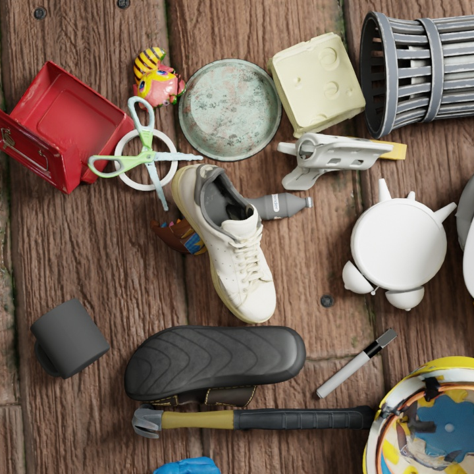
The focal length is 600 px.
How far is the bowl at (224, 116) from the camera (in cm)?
88.7
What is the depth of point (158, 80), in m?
0.87
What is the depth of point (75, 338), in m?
0.83
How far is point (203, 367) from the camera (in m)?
0.81
